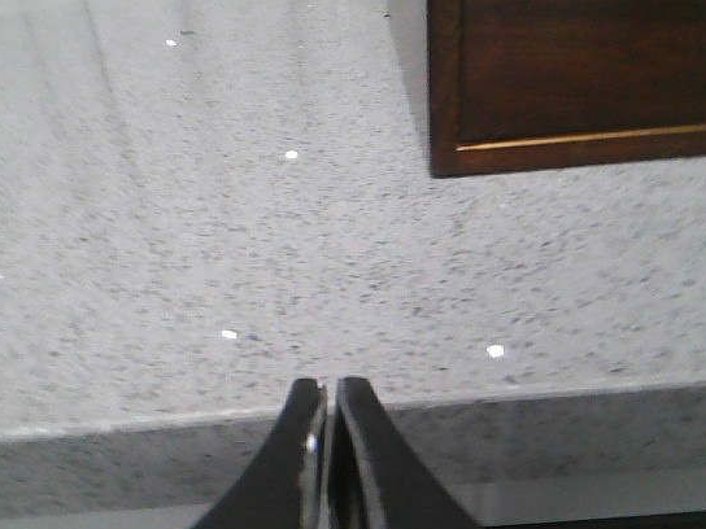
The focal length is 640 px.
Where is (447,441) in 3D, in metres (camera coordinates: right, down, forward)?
(0.028, 0.053, 0.196)

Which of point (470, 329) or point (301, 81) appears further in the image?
point (301, 81)

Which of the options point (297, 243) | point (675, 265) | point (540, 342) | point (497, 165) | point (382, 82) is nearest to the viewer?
point (540, 342)

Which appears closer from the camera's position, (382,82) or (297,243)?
(297,243)

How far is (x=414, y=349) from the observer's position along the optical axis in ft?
0.665

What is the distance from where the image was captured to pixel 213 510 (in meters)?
0.073

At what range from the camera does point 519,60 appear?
250 millimetres

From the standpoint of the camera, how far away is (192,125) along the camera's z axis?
0.356 meters

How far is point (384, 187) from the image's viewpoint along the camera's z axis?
0.926ft

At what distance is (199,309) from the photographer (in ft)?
0.745

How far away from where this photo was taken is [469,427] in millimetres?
193

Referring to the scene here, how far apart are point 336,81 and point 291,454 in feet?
1.107

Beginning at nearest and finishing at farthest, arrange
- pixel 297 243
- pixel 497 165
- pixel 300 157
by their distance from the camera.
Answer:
pixel 297 243
pixel 497 165
pixel 300 157

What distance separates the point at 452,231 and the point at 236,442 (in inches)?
4.52

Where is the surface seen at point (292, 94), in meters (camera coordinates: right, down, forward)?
(-0.036, -0.103, 0.382)

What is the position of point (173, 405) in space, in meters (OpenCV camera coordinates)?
(-0.054, 0.042, 0.193)

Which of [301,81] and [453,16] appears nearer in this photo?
[453,16]

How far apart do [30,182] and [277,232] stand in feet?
0.476

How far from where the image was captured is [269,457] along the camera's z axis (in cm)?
8.5

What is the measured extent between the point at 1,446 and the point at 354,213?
15.1cm

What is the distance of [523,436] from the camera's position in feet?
0.637

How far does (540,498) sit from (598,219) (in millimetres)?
105

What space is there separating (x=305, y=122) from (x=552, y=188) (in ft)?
0.461
